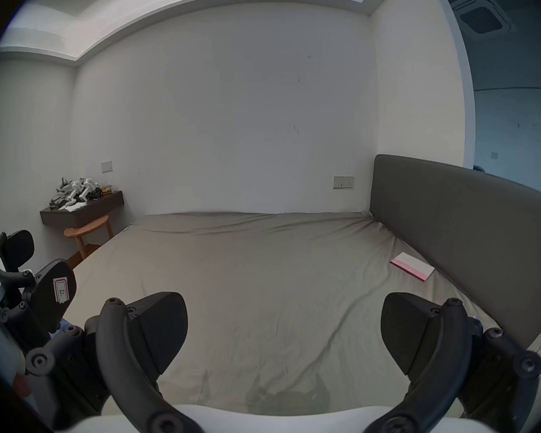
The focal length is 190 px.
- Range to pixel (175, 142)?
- 1.29 m
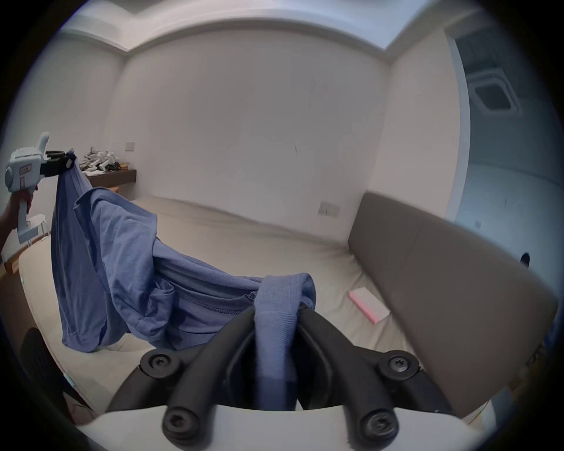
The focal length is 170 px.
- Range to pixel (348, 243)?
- 1.38 m
